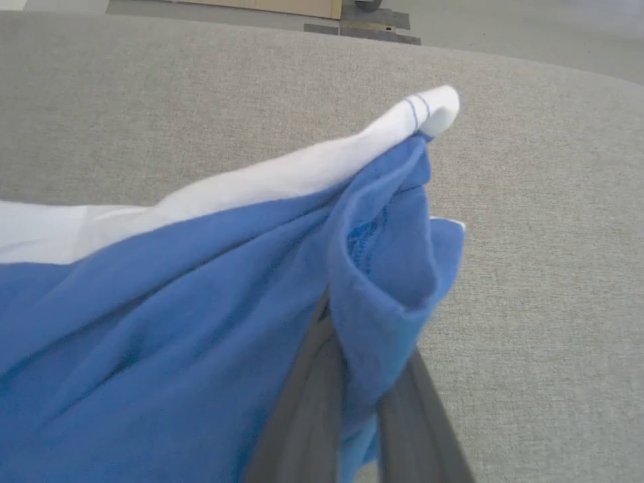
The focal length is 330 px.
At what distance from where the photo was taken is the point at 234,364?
0.469 feet

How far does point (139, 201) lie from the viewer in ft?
0.606

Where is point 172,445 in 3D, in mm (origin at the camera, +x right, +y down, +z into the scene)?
(-60, 81, 135)

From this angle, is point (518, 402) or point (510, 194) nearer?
point (518, 402)

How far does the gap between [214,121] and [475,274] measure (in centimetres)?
18.1

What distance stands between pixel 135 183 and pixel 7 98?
10.6 centimetres

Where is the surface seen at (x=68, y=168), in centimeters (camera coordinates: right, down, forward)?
(-14.0, -4.1, 19.0)

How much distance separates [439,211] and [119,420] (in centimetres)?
18.7

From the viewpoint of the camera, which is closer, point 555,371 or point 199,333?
point 199,333

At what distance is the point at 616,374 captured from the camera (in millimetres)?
173

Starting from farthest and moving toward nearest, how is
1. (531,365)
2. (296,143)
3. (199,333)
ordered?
(296,143), (531,365), (199,333)

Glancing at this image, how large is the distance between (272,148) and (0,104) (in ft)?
0.543

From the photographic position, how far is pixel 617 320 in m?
0.184

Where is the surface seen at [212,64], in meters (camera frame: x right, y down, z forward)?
(-0.074, -0.122, 0.230)

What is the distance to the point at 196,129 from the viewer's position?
20.6 centimetres

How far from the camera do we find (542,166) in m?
0.219

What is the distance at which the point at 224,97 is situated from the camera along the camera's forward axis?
217mm

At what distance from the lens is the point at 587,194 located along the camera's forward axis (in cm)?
21.5

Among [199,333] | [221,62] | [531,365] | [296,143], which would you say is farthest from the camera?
[221,62]

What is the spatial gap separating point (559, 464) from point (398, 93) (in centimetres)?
24.0

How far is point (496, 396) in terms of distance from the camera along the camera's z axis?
0.163m

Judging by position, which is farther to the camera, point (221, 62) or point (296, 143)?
point (221, 62)

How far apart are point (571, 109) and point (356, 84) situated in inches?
6.84
